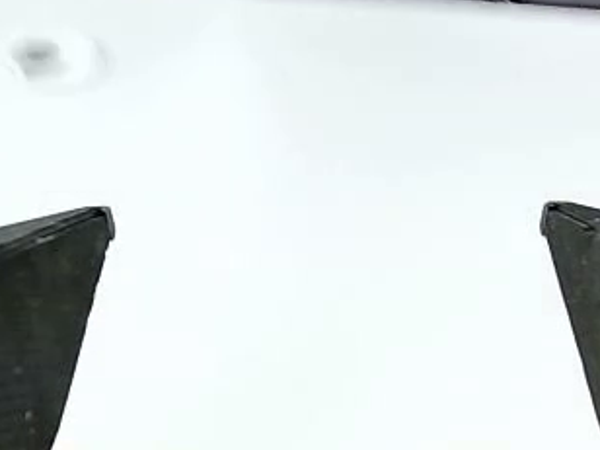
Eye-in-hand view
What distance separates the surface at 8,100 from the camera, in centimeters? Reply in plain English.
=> It's roughly 33.6 cm from the lens.
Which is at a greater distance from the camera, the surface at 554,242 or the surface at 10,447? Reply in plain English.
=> The surface at 554,242 is further.
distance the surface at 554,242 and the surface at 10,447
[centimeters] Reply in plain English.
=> Around 8.1 cm.
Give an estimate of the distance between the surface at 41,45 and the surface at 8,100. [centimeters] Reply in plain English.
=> I'd say 6.2 cm.
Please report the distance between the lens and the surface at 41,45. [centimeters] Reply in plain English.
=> Around 37.8 cm.
